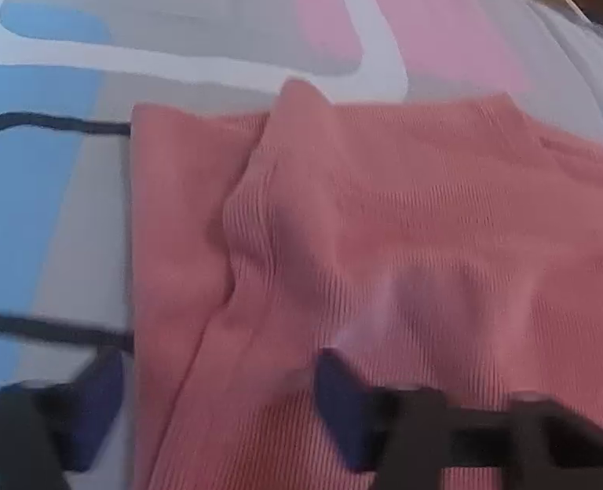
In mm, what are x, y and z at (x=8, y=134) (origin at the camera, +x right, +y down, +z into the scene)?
(-121, -46, 217)

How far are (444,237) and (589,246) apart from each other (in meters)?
0.082

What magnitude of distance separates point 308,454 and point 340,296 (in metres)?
0.053

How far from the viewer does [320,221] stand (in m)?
0.204

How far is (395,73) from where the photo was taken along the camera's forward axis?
315 millimetres

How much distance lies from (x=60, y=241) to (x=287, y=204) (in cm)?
8.2

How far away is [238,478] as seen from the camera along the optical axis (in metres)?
0.147

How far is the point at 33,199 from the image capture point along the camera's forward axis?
0.201m

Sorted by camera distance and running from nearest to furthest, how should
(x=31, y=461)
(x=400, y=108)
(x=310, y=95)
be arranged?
(x=31, y=461) → (x=310, y=95) → (x=400, y=108)

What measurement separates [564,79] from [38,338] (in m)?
0.366

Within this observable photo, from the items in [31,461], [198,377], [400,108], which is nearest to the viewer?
[31,461]

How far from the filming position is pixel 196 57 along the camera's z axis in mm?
280

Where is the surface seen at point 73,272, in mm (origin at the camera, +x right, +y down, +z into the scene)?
(-77, 10, 187)

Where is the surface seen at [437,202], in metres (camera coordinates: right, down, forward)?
(0.056, -0.017, 0.236)

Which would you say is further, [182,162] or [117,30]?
[117,30]

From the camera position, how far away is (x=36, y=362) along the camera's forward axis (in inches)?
6.43

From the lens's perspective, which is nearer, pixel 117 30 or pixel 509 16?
pixel 117 30

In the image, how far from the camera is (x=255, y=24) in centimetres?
31.5

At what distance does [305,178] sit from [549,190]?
0.131 m

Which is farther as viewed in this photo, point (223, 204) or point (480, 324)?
point (223, 204)

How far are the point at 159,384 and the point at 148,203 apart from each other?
0.230ft

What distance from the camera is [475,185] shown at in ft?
0.834

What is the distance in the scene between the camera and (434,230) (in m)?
0.224
